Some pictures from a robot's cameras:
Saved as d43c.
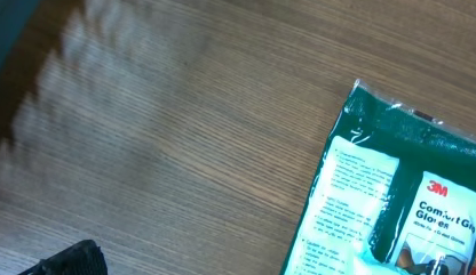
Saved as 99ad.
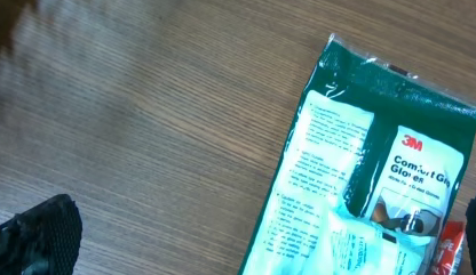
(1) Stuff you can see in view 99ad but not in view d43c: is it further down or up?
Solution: down
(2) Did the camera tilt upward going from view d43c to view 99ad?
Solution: no
